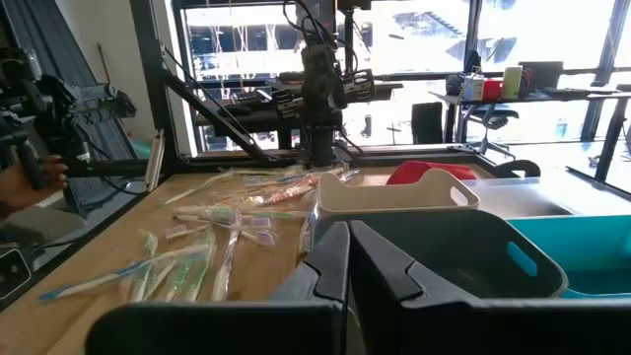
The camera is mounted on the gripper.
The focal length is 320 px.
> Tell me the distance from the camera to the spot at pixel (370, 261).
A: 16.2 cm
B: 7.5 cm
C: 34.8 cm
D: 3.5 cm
B
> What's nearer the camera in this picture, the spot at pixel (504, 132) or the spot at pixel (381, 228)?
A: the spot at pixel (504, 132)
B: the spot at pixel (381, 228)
B
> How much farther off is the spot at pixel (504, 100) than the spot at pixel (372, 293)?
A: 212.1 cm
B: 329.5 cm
A
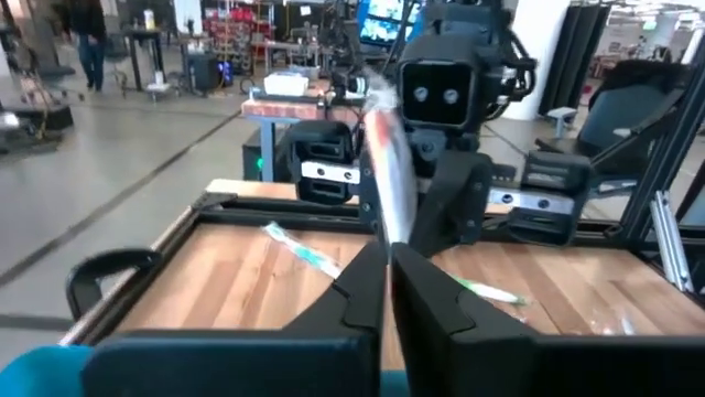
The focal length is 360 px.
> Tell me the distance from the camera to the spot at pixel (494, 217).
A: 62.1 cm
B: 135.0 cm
A
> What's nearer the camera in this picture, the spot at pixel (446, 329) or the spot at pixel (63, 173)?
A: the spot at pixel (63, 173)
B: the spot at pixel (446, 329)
B
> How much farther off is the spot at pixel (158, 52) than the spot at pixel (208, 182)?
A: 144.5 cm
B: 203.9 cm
B
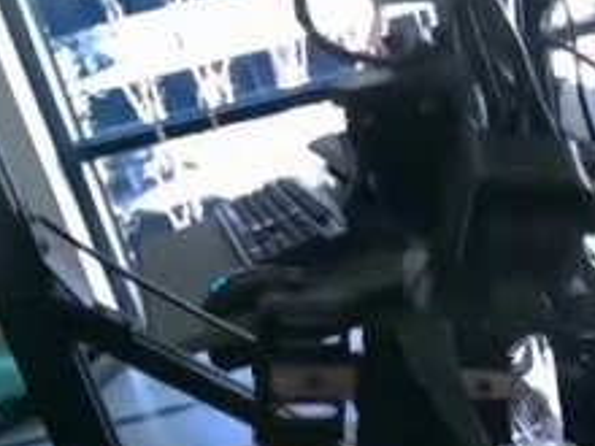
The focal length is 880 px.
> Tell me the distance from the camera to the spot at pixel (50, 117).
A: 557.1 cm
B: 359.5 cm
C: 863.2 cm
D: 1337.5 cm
B
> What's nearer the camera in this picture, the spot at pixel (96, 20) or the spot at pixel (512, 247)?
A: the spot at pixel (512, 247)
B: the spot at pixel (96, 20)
A
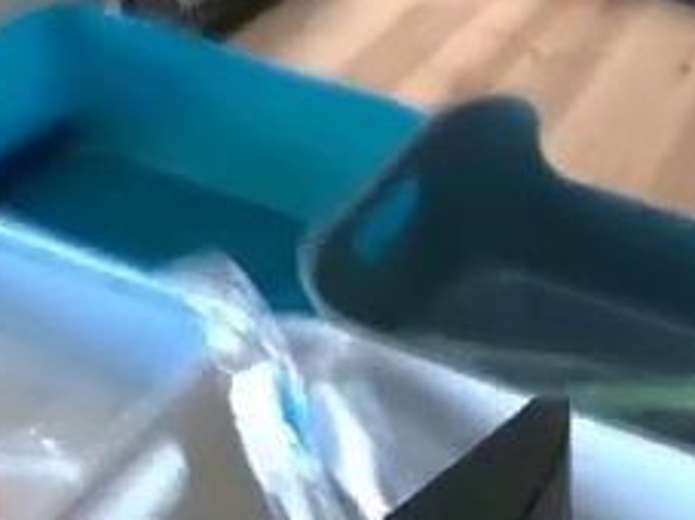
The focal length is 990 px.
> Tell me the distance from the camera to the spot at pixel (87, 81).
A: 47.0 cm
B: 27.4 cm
A
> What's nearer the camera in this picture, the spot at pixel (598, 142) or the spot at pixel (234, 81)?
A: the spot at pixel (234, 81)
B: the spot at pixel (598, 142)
A
